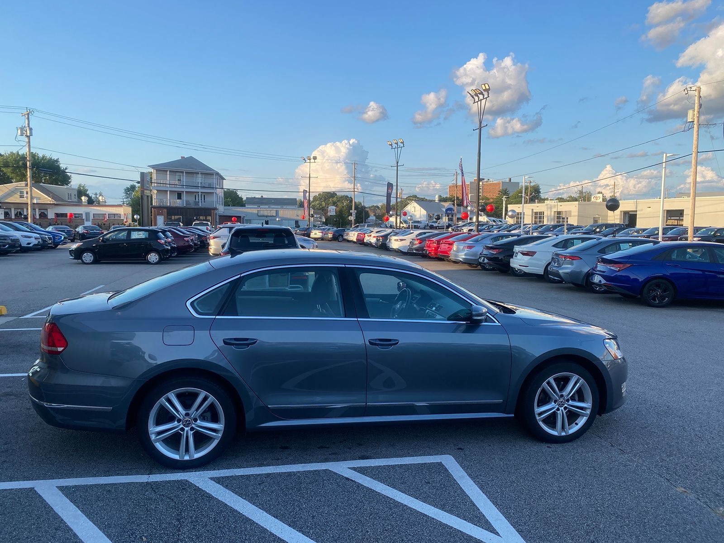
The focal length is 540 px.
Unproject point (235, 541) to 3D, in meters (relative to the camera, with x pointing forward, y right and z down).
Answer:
(3.12, -0.72, 1.55)

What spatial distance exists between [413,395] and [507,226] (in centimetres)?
6108

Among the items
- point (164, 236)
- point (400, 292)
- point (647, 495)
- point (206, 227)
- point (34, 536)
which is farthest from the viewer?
point (206, 227)

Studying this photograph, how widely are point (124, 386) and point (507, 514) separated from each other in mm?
2753

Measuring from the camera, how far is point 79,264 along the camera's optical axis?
896 inches

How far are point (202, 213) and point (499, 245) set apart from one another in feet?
208

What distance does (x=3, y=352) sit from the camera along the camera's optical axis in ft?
24.0

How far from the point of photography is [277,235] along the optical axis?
12656mm

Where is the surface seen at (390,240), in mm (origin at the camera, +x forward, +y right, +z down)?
(36594, 1937, -2059)

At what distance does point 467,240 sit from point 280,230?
490 inches

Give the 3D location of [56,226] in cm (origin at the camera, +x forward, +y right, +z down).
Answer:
(4666, -2623, -383)

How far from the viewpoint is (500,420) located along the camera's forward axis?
5.12 m

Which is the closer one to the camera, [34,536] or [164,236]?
[34,536]

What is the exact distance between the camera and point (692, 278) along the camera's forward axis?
1193cm

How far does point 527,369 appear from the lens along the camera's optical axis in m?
4.45

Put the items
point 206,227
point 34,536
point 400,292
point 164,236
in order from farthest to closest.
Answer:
point 206,227 → point 164,236 → point 400,292 → point 34,536

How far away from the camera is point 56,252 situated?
3091cm

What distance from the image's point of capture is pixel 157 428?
156 inches

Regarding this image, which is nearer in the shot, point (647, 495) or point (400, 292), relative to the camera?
point (647, 495)

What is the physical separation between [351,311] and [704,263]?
10869 millimetres

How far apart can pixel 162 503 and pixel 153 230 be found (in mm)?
22094

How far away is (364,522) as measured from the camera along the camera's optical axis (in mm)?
3336
